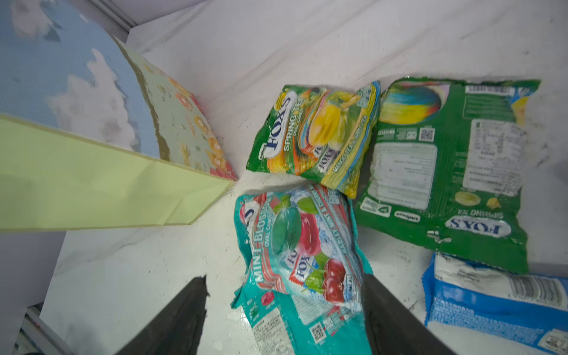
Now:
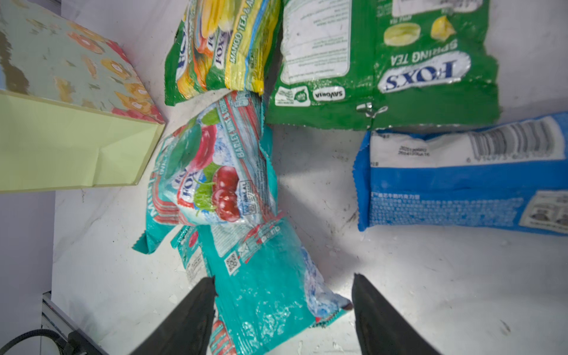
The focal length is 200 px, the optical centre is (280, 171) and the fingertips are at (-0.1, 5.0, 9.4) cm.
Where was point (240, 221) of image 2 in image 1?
[340, 304]
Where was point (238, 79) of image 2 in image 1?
[333, 181]
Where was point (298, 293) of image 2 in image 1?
out of view
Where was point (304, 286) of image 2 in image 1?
out of view
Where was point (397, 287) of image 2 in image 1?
out of view
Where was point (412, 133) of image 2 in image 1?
[466, 260]
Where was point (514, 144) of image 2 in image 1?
[538, 292]
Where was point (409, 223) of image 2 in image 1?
[461, 326]
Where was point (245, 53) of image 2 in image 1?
[346, 169]
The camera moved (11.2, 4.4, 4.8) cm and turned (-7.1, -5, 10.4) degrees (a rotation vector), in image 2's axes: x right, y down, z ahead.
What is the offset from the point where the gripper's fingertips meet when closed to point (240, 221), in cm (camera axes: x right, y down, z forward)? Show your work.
Same point in image 1: (340, 304)
Lens distortion: small
With the camera's turn undone = (340, 304) rotated by (7.1, 5, -10.4) degrees = (375, 261)
Shift in x = 375 - 240 = 135 px
Pixels from centre = 375 - 280 = 95 px
Depth = (focal length · move right - pixels from centre · move ahead) / shift = (200 · 11.2 - 95 · 4.8) / 135 = (2240 - 456) / 135 = 1784 / 135 = 13.2 cm
Right of the camera ≈ -2.7 cm
Down from the camera ≈ 3.1 cm
Offset = (right, down, depth) - fingertips = (-2.7, 3.1, 13.2) - (-0.1, 5.0, 9.4) = (-2.6, -1.9, 3.8) cm
If I closed now, would that point be between the fingertips? no
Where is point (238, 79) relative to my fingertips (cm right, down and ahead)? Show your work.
Same point in image 1: (333, 181)
Lens distortion: small
With the camera's turn undone = (333, 181) rotated by (7.1, 5, -10.4) degrees = (351, 145)
Shift in x = 351 - 238 = 113 px
Pixels from centre = 351 - 280 = 71 px
Depth = (focal length · move right - pixels from centre · move ahead) / shift = (200 · 11.2 - 71 · 4.8) / 113 = (2240 - 340.8) / 113 = 1899.2 / 113 = 16.8 cm
Right of the camera ≈ -3.5 cm
Down from the camera ≈ -7.3 cm
Offset = (right, down, depth) - fingertips = (-3.5, -7.3, 16.8) - (-0.1, 5.0, 9.4) = (-3.4, -12.3, 7.4) cm
If I closed now, would that point be between the fingertips? no
